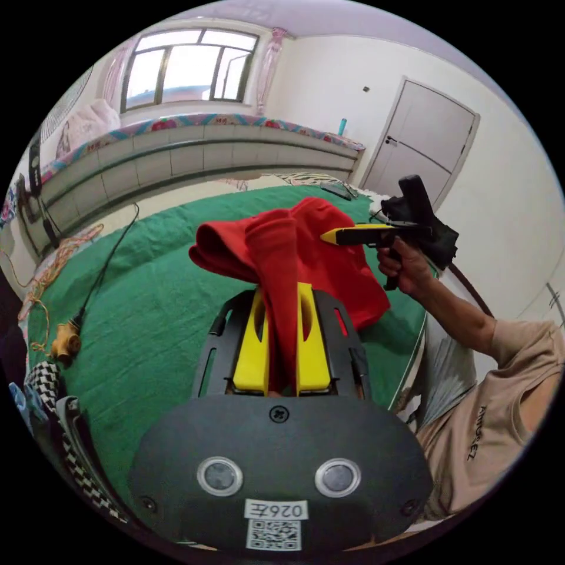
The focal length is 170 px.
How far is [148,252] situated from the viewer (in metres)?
0.303

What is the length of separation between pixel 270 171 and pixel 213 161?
52.7 cm

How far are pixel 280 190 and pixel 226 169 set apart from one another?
68.6 centimetres

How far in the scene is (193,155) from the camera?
71.7cm

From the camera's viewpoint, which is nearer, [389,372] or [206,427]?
[206,427]

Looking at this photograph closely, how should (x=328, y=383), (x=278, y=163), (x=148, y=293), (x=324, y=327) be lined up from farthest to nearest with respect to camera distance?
(x=278, y=163)
(x=148, y=293)
(x=324, y=327)
(x=328, y=383)

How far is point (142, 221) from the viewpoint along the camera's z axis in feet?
1.132

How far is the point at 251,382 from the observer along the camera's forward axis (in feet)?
0.204

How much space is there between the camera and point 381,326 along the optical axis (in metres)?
0.313

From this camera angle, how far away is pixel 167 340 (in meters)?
0.211

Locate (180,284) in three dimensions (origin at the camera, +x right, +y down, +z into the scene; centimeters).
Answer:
(-19.4, -0.6, 27.5)

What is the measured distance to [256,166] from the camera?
107.9cm

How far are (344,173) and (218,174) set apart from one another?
1831mm

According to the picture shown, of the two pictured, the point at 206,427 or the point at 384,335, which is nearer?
the point at 206,427

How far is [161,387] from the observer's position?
169 millimetres

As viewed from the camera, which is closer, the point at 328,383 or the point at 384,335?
the point at 328,383

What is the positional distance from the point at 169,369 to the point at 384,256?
1.215ft

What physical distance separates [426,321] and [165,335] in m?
0.598

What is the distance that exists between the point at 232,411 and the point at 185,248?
0.386m

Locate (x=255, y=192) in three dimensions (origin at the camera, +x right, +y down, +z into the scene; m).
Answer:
(-0.106, -0.346, 0.540)

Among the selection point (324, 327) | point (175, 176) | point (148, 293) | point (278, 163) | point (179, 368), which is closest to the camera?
point (324, 327)

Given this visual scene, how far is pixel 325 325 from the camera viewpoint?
8.8 cm

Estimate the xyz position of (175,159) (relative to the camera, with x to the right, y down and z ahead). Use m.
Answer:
(-0.639, -0.742, 0.661)
